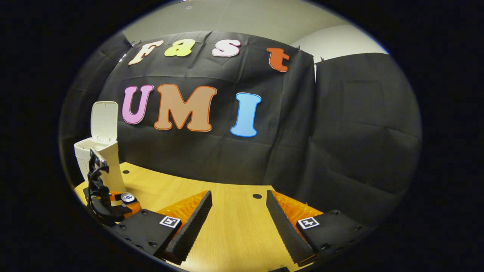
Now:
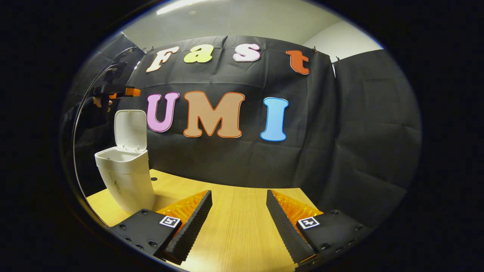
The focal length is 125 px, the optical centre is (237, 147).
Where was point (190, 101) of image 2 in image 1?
[162, 94]
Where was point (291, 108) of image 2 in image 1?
[264, 104]
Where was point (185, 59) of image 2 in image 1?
[165, 53]
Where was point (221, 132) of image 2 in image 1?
[190, 125]
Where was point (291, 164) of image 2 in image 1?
[261, 161]
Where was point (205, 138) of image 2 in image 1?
[175, 131]
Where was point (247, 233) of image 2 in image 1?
[213, 229]
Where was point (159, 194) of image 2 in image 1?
[129, 187]
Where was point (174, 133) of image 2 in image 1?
[146, 125]
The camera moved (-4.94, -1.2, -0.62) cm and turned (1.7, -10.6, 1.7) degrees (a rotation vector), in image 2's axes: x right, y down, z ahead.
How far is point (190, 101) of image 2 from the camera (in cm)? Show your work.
Match in image 1: (162, 94)
Lens distortion: too large to triangulate
Depth: about 68.0 cm
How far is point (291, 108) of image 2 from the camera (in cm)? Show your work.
Match in image 1: (264, 104)
Lens distortion: too large to triangulate
Depth: about 68.9 cm
